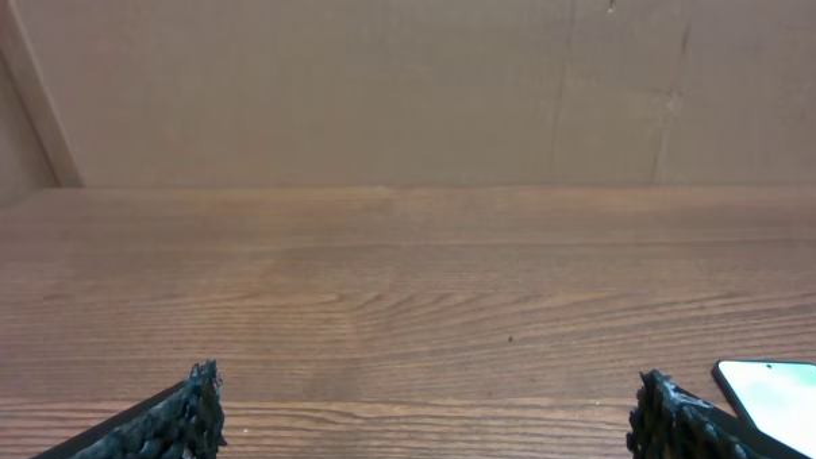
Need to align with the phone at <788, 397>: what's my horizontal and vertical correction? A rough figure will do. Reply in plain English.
The move is 24 centimeters right and 15 centimeters down.
